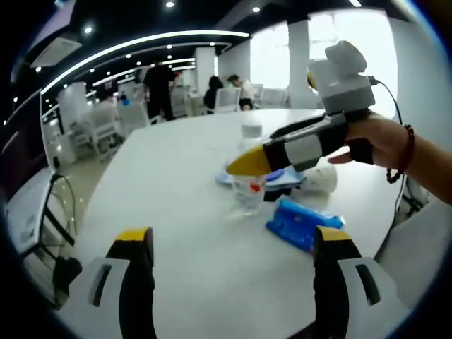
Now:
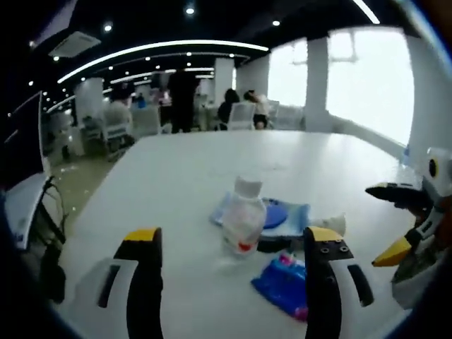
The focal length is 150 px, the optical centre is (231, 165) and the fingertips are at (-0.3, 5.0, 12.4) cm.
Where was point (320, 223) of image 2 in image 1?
[315, 172]
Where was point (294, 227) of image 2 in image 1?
[292, 177]
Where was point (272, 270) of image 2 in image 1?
[282, 210]
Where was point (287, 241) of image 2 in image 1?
[287, 189]
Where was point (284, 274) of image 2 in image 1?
[293, 212]
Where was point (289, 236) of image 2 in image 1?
[289, 183]
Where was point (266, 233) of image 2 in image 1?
[270, 183]
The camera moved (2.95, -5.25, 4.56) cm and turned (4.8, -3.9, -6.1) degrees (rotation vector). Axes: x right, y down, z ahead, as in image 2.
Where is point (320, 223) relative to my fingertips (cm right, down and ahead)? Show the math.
Match in image 1: (315, 172)
Lens distortion: too large to triangulate
Depth ≈ 24.1 cm
Right of the camera ≈ 17.5 cm
Down from the camera ≈ 11.4 cm
Offset = (right, down, depth) − fingertips = (17.5, 11.4, 24.1) − (-0.3, 5.0, 12.4) = (17.8, 6.4, 11.7) cm
Between the fingers? no
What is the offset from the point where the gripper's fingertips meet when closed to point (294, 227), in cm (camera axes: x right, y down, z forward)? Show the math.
Match in image 1: (292, 177)
Lens distortion: too large to triangulate
Depth ≈ 25.8 cm
Right of the camera ≈ 12.2 cm
Down from the camera ≈ 12.2 cm
Offset = (right, down, depth) − fingertips = (12.2, 12.2, 25.8) − (-0.3, 5.0, 12.4) = (12.5, 7.2, 13.4) cm
Between the fingers? no
